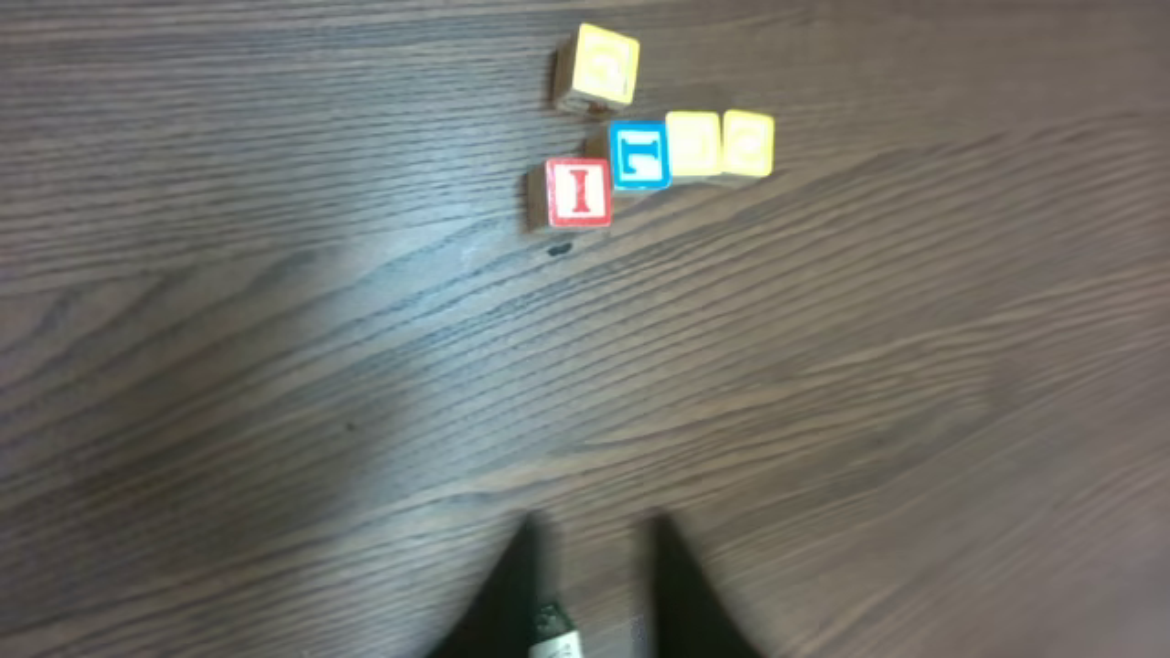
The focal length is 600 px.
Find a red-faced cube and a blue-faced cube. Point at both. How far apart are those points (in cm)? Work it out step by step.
Red-faced cube: pixel (571, 185), depth ≈ 26.3 cm
Blue-faced cube: pixel (631, 143), depth ≈ 27.3 cm
Gap in the image plane ≈ 3.5 cm
Depth gap = 27.3 - 26.3 = 1.0 cm
Distance = sqrt(gap in the image plane^2 + depth gap^2) = sqrt(3.5^2 + 1.0^2) = 3.6 cm
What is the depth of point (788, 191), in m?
0.347
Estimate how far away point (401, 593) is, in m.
0.276
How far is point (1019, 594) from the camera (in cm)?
45.3
